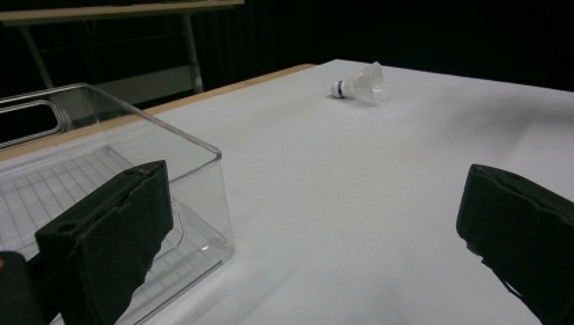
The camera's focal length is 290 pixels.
Input: What's the distance to the spot at pixel column 71, row 16 from the camera position? (Unit: centimetres) Just the number.
Output: 102.3
Input: From the camera's point of view, is the spot at pixel column 213, row 217 or the spot at pixel column 440, row 174 farther away?
Output: spot at pixel column 440, row 174
Input: Please tell me the depth of the shuttlecock as seen from the camera. (Unit: centimetres) Just the number.
Output: 46.0
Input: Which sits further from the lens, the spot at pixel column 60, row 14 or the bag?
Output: bag not visible
